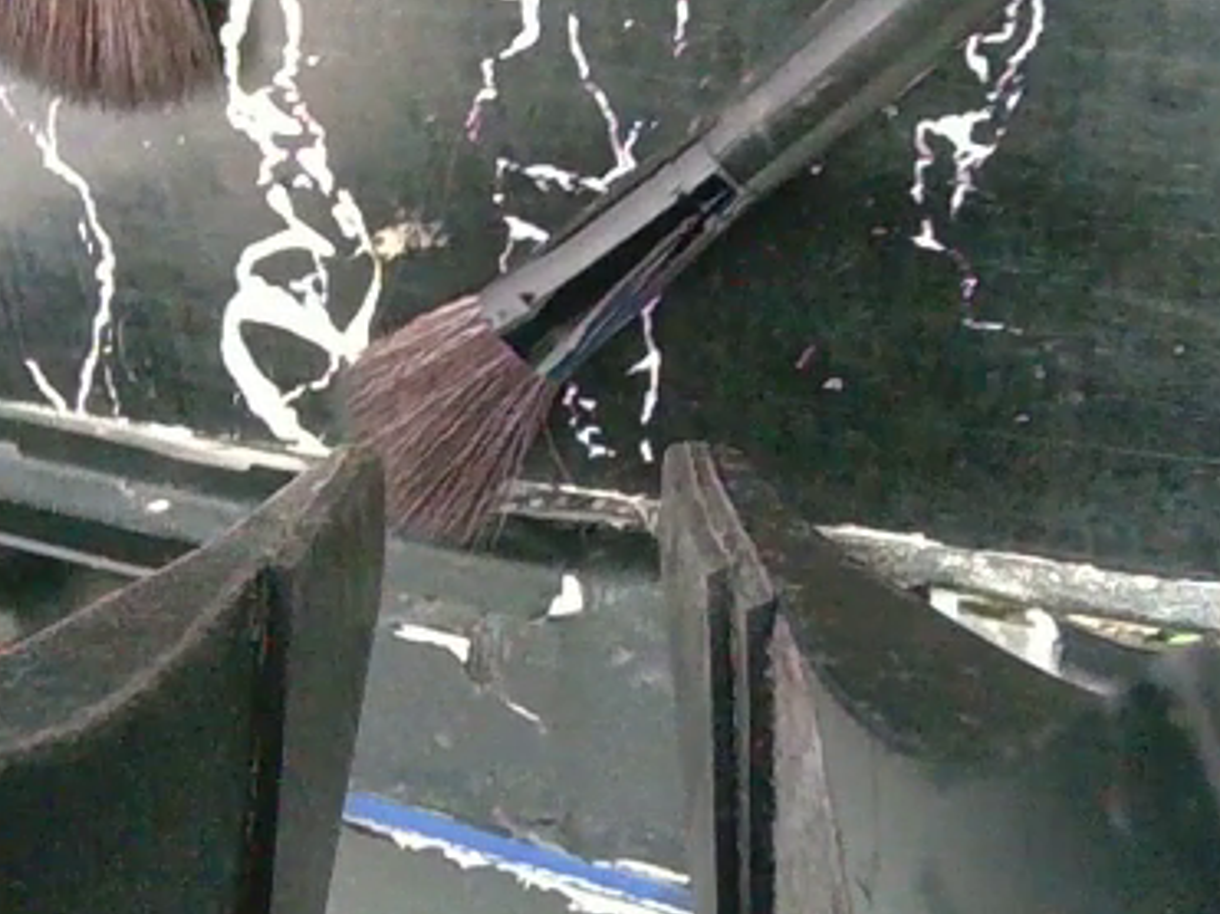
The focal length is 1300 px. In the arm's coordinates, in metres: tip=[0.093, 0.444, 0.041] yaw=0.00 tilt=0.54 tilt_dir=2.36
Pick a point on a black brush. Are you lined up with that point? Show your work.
Black brush: at (448, 396)
Where the gripper would land: (601, 370)
Gap right in the image ≈ -0.019 m
Gap up in the image ≈ -0.005 m
Image right, in the arm's axes = (cos(yaw), sin(yaw)) = (cos(0.00), sin(0.00)) = (1.000, 0.000)
Image up, in the arm's axes = (-sin(yaw), cos(yaw)) = (0.000, 1.000)
Move = gap right × image right + gap up × image up = -0.019 × (1.000, 0.000) + (-0.005) × (0.000, 1.000) = (-0.019, -0.005) m
Target = tip + move = (0.093, 0.444) + (-0.019, -0.005) = (0.074, 0.439) m
Length of the move = √((-0.019)² + (-0.005)²) = 0.01965 m
Lined up (within 0.02 m)? 0.01965 < 0.02, so yes
